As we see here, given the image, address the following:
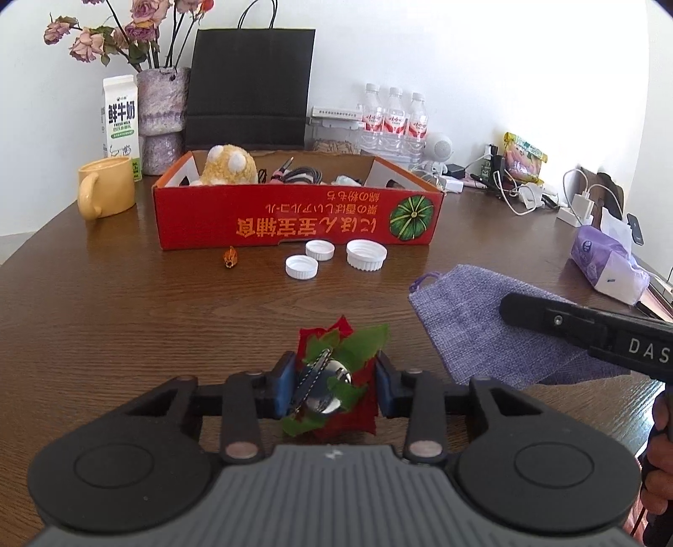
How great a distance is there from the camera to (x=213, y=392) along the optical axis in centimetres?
9.0

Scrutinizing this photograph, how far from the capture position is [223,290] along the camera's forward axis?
0.854ft

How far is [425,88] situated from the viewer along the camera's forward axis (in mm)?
702

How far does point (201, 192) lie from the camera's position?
0.929 feet

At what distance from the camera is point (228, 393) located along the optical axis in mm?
84

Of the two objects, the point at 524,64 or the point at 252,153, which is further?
the point at 524,64

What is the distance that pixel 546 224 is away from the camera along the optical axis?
61.9 centimetres

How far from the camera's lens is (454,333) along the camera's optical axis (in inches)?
7.00

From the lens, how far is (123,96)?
433 millimetres

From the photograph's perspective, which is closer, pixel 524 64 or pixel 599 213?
pixel 524 64

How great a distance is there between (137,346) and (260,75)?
580mm

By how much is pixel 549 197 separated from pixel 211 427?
1.13 meters

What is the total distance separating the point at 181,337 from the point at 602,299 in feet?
1.71

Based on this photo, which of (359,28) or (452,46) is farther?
(452,46)

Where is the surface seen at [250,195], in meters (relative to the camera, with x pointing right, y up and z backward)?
(-0.085, 0.085, -0.299)

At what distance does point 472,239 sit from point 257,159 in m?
0.37

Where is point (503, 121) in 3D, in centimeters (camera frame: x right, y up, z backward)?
(52.6, 49.8, -78.4)
